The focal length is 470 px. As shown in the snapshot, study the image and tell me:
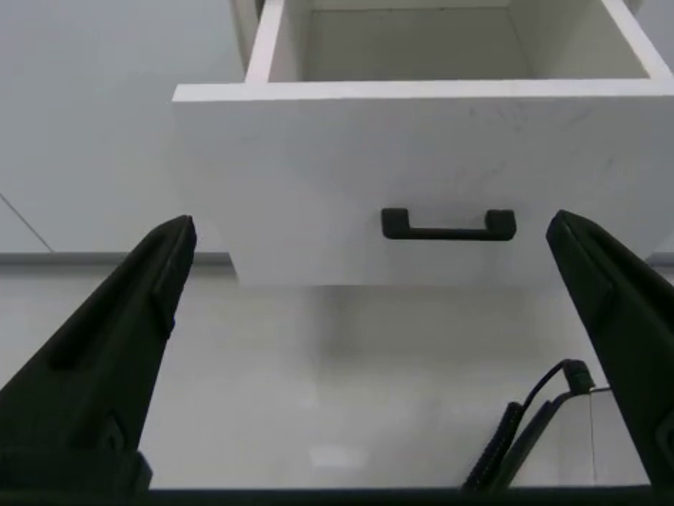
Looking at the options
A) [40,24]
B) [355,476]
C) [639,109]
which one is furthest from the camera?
[355,476]

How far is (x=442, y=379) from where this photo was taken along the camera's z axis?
686 millimetres

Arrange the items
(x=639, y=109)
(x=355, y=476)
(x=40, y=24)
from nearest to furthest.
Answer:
(x=639, y=109) < (x=40, y=24) < (x=355, y=476)

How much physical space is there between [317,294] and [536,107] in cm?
55.8

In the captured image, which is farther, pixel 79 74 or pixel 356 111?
pixel 79 74

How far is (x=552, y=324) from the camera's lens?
0.736 m

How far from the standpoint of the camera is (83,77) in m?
0.491

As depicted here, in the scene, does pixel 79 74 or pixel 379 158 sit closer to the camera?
pixel 379 158

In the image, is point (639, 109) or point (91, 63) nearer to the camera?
point (639, 109)

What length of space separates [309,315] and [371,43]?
0.412 m

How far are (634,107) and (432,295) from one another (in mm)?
534

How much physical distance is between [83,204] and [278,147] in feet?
1.491

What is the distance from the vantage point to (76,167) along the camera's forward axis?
0.589 m

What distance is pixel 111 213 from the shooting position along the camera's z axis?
65.3cm

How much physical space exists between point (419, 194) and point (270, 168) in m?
0.108

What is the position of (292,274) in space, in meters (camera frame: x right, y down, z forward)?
(-0.040, 0.020, 0.422)

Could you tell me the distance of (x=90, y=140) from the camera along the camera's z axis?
0.556 meters

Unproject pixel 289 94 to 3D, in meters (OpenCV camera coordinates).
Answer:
(-0.028, -0.094, 0.278)

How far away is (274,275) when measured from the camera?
42.5 centimetres

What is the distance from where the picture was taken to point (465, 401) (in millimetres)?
666

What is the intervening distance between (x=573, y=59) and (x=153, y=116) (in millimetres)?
447

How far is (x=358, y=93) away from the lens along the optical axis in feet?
0.911

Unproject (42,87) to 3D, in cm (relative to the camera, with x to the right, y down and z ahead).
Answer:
(-31.5, -17.7, 50.2)
